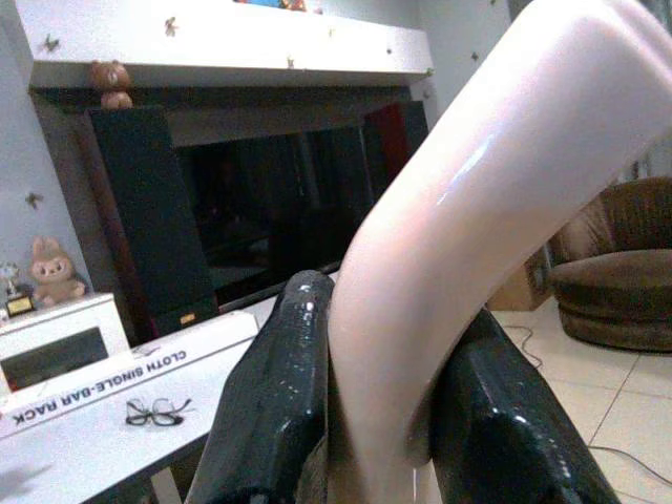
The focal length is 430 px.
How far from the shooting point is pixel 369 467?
2.70 inches

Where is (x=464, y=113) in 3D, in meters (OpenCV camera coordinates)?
(0.020, -0.021, 0.063)

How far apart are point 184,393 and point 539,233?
855 mm

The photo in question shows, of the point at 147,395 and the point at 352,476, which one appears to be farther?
the point at 147,395

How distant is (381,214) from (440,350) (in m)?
0.023

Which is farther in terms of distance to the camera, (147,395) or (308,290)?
(147,395)

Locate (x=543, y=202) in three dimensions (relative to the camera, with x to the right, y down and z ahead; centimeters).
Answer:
(3.0, -0.7, 5.9)

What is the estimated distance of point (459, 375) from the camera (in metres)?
0.062

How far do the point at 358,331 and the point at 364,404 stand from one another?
0.039 feet

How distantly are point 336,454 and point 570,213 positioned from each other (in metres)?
0.053

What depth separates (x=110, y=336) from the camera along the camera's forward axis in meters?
1.188

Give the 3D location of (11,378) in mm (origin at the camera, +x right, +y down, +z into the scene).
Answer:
(-816, 328, 1063)

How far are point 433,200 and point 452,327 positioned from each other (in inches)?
0.75

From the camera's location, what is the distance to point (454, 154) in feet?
0.200

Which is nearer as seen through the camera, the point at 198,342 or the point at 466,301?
the point at 466,301

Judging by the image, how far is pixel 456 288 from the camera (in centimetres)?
6.0

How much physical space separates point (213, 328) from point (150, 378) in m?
0.173

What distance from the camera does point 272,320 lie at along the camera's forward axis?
0.232 feet

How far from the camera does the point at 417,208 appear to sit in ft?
0.201

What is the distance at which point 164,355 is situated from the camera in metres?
0.923

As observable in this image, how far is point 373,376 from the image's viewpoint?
6.4 cm
